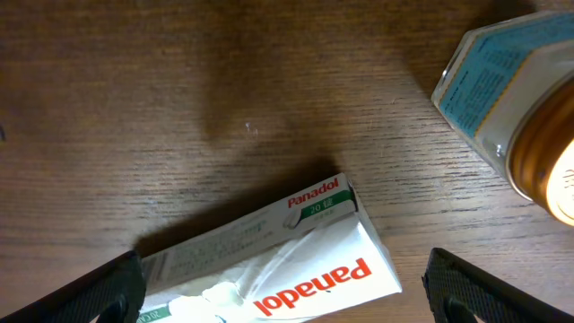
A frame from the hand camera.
- How should the jaws travel relative to themselves to get to the container at pixel (x=503, y=94)? No need to be exact.
- The arm brings its fingertips to the container at pixel (x=503, y=94) by translating the gripper 2 inches to the right, 2 inches up and 0 inches forward.
